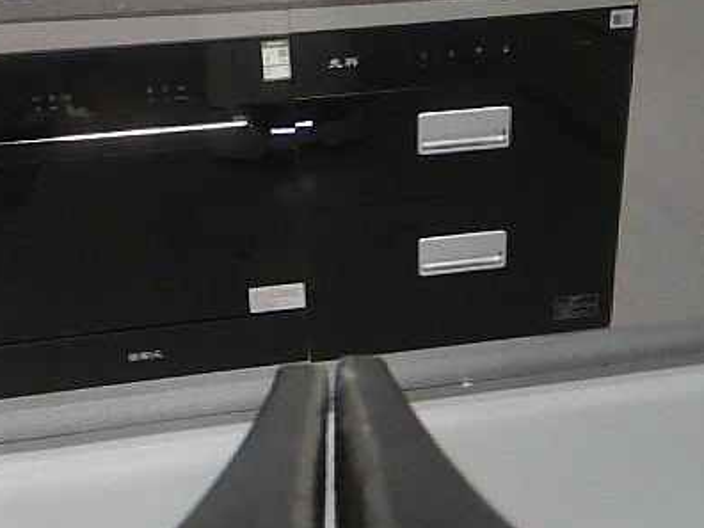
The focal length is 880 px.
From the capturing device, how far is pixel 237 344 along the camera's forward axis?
1.60m

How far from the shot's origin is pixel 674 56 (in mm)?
1496

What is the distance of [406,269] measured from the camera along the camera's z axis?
1599mm

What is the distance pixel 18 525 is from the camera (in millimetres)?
1449

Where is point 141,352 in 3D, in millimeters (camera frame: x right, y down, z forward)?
(-373, 157, 1571)

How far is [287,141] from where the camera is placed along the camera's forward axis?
1.44 metres

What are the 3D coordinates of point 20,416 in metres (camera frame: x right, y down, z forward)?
(-0.594, 0.273, 1.596)

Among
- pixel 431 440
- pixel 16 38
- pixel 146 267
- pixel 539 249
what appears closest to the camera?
pixel 431 440

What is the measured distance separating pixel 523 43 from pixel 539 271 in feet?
1.42

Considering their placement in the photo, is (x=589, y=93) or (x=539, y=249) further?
(x=539, y=249)

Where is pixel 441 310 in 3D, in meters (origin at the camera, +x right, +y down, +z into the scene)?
(0.166, 0.085, 1.653)

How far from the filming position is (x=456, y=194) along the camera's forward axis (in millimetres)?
1547

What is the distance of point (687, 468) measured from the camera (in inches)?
60.18

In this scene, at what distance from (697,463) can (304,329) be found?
0.70 m

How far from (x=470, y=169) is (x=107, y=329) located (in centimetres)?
68.9

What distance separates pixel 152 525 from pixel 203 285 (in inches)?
15.50

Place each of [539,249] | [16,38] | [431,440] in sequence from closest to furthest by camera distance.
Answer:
[431,440] → [16,38] → [539,249]

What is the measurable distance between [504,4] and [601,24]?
6.88 inches

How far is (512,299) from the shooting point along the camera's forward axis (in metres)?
1.67

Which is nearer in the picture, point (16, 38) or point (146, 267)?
point (16, 38)

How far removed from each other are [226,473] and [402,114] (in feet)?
4.61

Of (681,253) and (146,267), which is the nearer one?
(146,267)

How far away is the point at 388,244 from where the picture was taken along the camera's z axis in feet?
5.14
